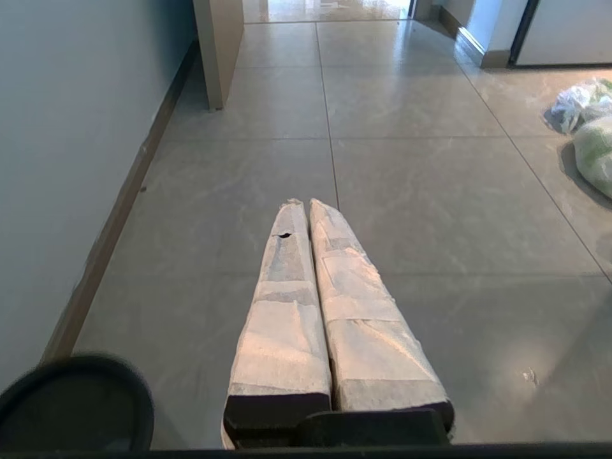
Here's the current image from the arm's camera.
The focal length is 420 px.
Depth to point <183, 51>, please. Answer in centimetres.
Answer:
181.5 centimetres
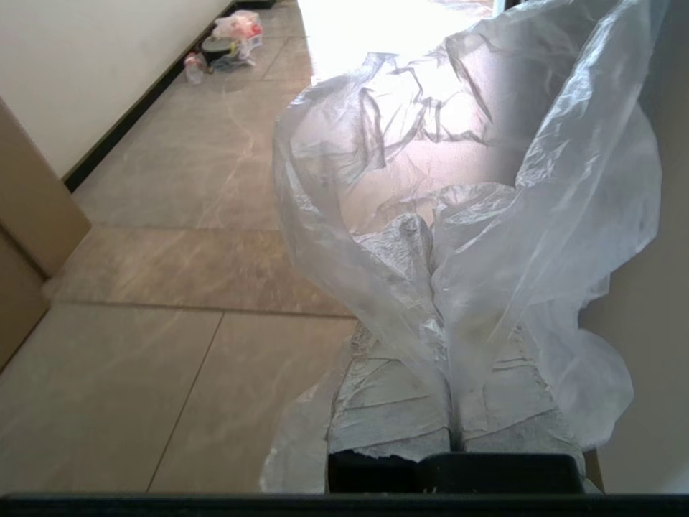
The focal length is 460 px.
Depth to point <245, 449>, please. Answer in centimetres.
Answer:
80.0 centimetres
